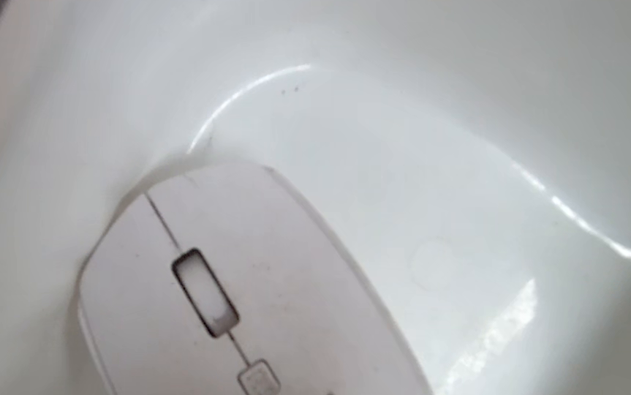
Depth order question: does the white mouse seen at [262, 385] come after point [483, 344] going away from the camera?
No
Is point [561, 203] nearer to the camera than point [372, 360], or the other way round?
Point [372, 360]
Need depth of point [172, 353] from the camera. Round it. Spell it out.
Nine centimetres
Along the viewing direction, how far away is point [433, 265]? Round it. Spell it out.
Twelve centimetres
